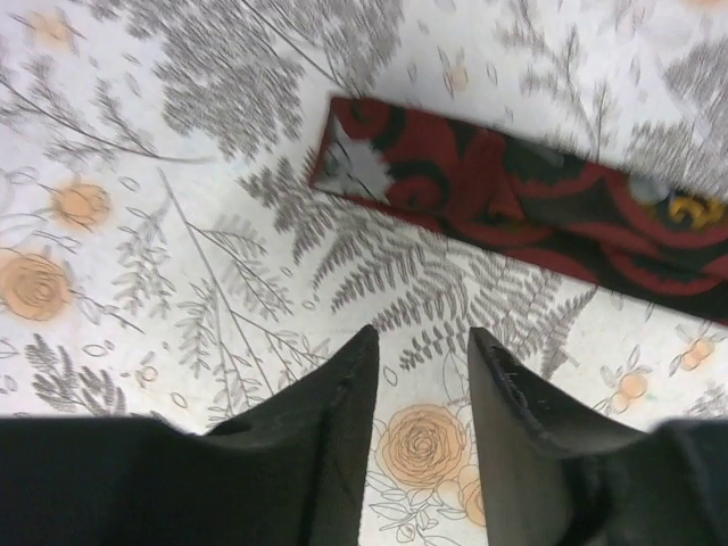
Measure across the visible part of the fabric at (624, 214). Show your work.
Actual size ≈ 4.7 cm
Edge pixels: (603, 285), (637, 176)
Size in the image = √((637 − 603)² + (285 − 176)²) = 114 px
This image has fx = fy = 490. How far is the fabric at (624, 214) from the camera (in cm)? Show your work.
Distance = focal length × actual size / size in the image = 490 × 4.7 / 114 = 20.2 cm
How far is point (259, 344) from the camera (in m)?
0.207
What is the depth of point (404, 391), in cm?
21.4
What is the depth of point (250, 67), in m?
0.196
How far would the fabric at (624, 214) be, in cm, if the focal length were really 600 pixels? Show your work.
Distance = focal length × actual size / size in the image = 600 × 4.7 / 114 = 24.7 cm
